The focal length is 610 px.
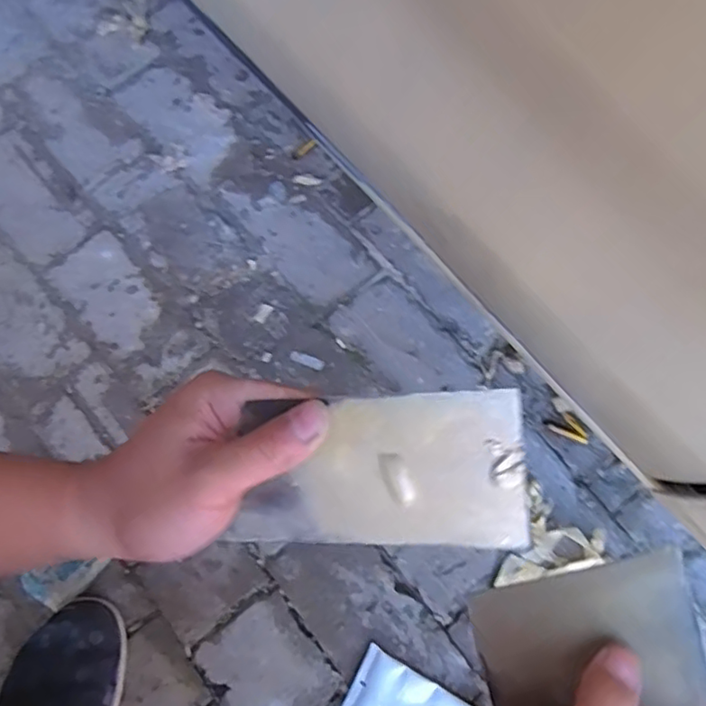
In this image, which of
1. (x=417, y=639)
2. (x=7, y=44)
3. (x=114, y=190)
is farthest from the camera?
(x=7, y=44)

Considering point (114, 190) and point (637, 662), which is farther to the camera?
point (114, 190)

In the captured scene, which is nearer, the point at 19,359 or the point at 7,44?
the point at 19,359

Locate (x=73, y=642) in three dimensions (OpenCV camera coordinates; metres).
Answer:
(-0.271, 0.281, 0.575)

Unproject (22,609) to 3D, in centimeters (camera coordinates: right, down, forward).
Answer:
(-34.2, 26.7, 61.6)

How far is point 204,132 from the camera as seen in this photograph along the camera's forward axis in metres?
0.833

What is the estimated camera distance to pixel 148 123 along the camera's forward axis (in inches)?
32.86

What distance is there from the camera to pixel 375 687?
58.6cm

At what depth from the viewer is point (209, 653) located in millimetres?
608

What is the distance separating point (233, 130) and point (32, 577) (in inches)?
23.67

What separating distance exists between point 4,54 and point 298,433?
91.5 centimetres

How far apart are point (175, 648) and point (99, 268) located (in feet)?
1.499

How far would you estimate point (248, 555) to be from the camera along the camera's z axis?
0.642 metres

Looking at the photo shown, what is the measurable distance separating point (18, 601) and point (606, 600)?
1.941ft

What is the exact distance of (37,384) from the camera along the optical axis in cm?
71.0

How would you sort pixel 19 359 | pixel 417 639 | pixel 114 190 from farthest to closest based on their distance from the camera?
pixel 114 190 → pixel 19 359 → pixel 417 639

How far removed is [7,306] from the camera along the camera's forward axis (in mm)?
745

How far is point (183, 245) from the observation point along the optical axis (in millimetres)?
767

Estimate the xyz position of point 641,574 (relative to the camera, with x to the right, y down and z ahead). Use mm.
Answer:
(131, 101, 274)

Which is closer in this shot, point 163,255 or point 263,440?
point 263,440

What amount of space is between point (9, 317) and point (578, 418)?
0.685 m

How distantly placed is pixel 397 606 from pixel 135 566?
27.9 centimetres

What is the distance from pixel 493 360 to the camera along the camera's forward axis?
712mm
